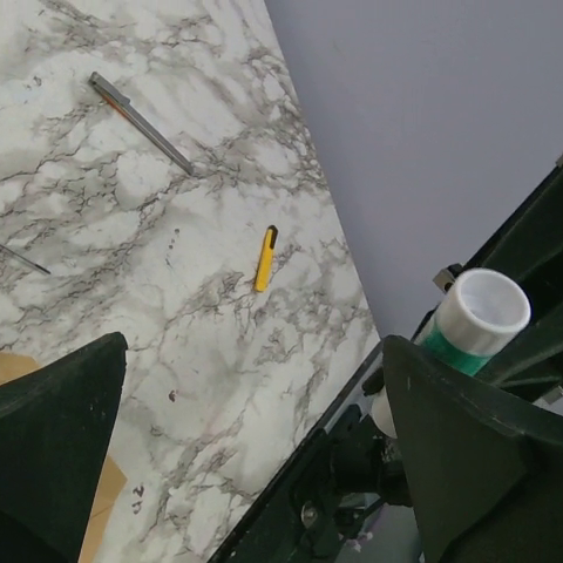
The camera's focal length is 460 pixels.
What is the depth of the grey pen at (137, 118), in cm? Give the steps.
True span ≈ 12.8 cm
Edge pixels: (90, 75), (193, 168)
Span in the image = √((193 − 90)² + (168 − 75)²) = 139 px
Distance = focal length × true span ÷ span in the image = 460 × 12.8 ÷ 139 = 42.4 cm
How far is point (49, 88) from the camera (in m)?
0.364
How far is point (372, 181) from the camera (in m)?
0.742
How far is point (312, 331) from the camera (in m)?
0.615
